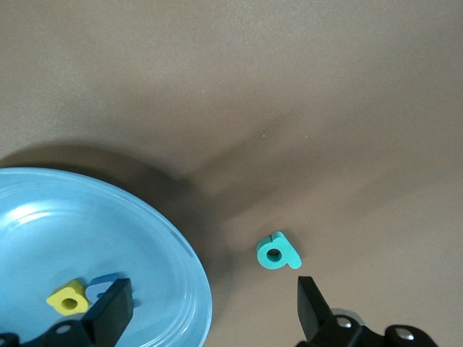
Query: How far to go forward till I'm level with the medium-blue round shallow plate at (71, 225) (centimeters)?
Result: 2.2
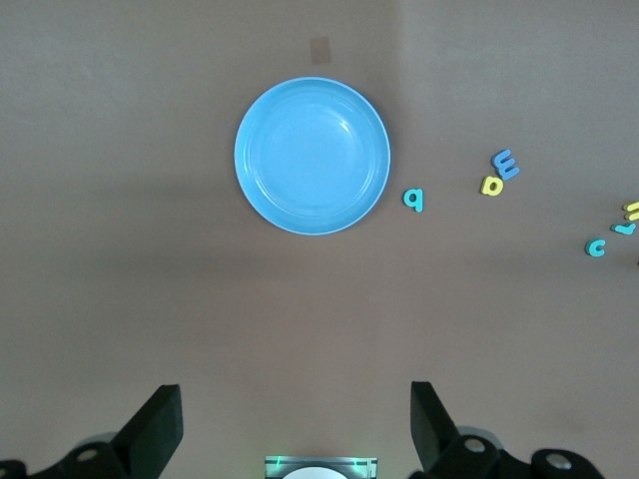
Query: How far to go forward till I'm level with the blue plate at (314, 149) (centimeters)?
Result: 35.7
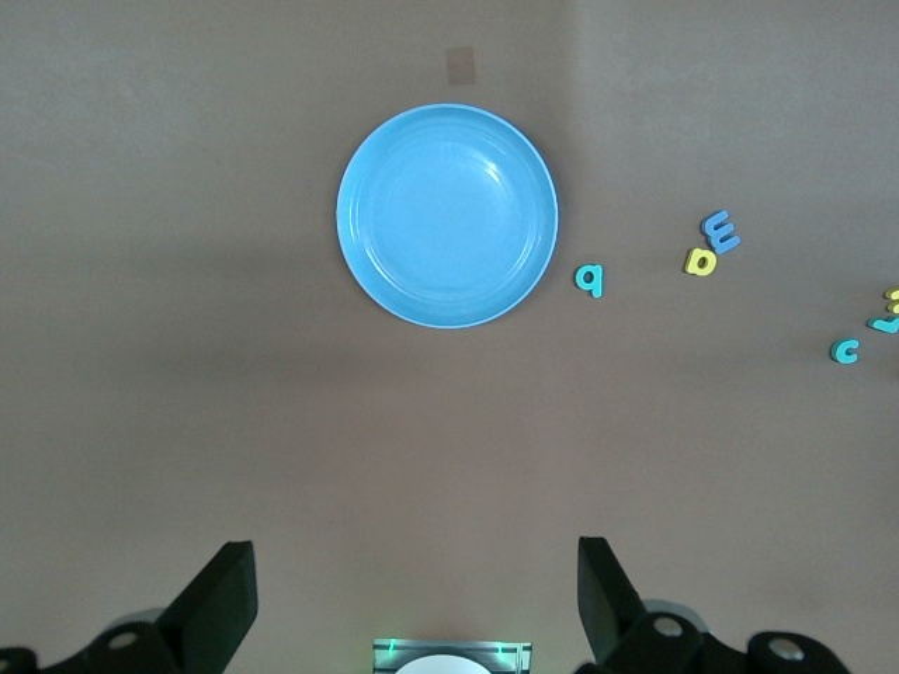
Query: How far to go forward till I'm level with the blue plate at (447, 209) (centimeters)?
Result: 35.3
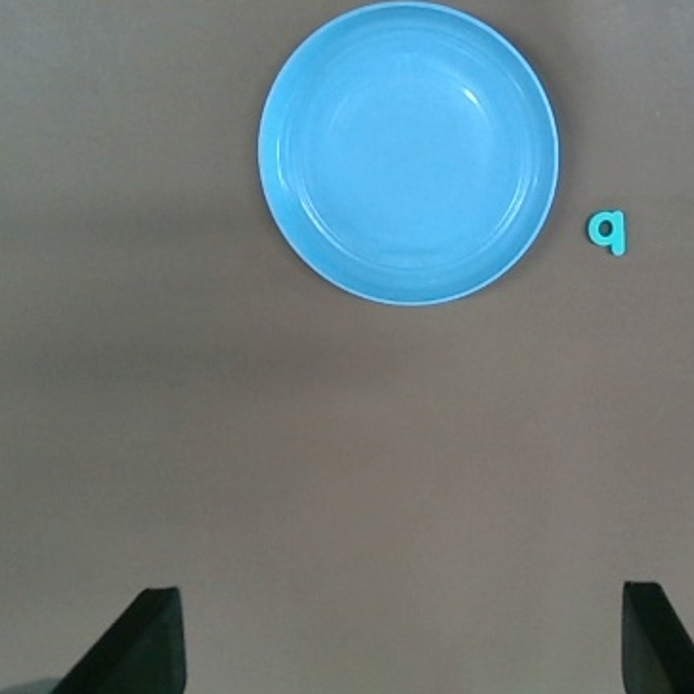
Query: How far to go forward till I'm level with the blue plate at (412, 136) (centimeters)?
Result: 35.3
